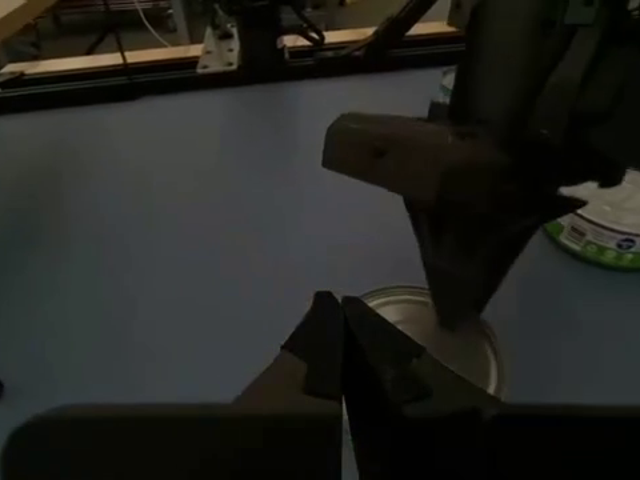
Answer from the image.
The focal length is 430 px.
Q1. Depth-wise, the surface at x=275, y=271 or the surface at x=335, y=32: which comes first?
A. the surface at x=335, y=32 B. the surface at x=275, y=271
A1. B.

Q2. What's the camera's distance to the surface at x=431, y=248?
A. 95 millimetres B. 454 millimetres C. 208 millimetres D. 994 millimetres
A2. C.

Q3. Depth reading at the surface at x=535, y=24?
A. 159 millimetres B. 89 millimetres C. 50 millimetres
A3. A.

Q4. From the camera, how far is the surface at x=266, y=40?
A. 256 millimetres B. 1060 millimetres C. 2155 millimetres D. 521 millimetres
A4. D.

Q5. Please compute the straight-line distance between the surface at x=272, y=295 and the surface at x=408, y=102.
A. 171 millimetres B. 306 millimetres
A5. B.

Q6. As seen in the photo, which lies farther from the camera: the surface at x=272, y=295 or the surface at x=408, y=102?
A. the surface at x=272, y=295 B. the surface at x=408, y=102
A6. B.

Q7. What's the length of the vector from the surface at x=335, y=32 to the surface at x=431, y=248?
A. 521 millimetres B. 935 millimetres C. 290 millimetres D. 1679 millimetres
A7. A.

